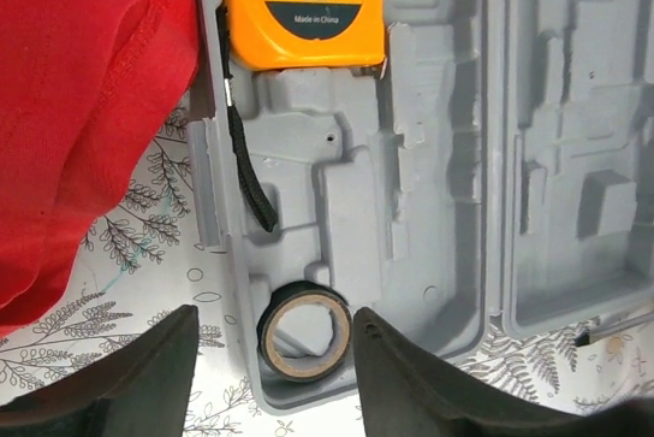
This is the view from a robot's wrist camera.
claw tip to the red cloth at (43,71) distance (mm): 95
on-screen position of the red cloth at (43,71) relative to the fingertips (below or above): above
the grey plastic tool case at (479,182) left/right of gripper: right
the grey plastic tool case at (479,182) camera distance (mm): 215
